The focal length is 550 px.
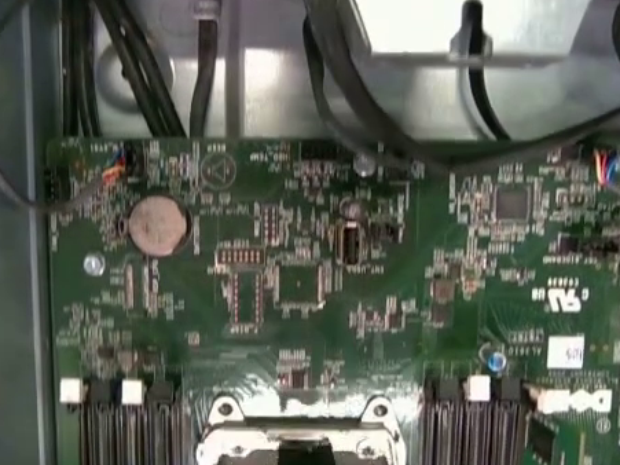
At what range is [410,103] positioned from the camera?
20.3 cm

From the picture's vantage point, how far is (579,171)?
7.68 inches

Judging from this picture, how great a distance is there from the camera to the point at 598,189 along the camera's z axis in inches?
7.71

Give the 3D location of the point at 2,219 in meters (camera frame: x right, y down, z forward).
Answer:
(-0.094, -0.004, 0.160)

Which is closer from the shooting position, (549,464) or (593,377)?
(549,464)

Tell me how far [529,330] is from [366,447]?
7.2 centimetres

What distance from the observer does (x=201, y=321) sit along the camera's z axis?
192 mm

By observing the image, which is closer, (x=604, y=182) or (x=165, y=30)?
(x=604, y=182)

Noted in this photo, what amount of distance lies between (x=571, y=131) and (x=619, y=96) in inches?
1.54

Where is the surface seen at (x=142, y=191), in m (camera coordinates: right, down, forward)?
(-0.058, -0.014, 0.187)

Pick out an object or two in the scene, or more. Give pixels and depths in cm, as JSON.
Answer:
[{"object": "board", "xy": [417, 308], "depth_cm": 19.6}, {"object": "cover", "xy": [213, 450], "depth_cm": 18.9}]

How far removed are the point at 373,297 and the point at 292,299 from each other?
29 mm

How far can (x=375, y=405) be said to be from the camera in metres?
0.196

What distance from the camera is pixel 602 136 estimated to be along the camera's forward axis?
202mm

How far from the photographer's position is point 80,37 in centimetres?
19.5

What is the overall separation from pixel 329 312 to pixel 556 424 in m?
0.081

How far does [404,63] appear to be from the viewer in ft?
0.375
